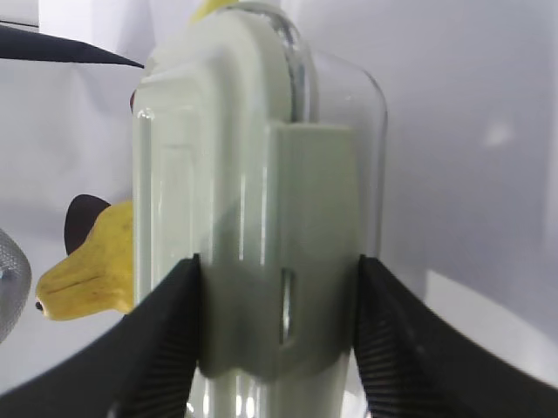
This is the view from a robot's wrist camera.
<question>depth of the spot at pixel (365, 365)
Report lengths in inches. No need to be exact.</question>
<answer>4</answer>
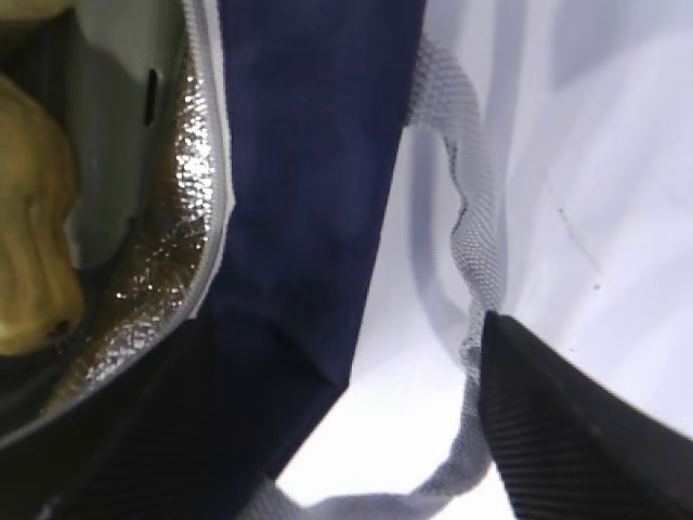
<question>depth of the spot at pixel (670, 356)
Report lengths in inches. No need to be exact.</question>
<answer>8</answer>
